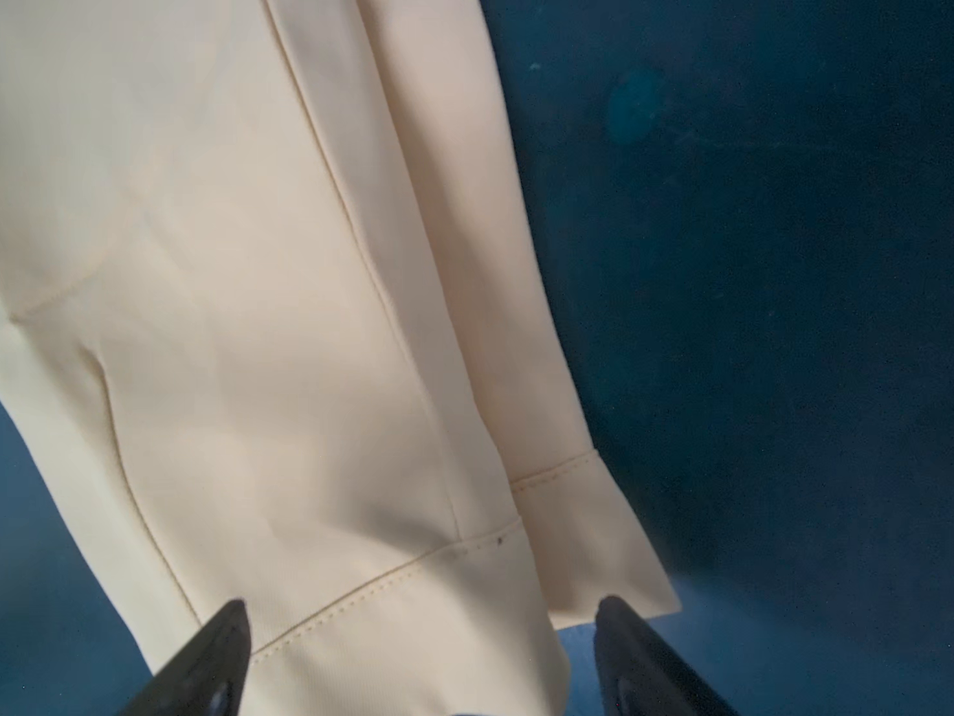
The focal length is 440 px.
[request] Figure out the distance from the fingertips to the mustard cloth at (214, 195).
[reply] 115 mm
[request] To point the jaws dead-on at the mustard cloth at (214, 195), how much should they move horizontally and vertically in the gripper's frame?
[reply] left by 54 mm, up by 75 mm
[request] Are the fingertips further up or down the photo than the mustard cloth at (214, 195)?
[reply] down
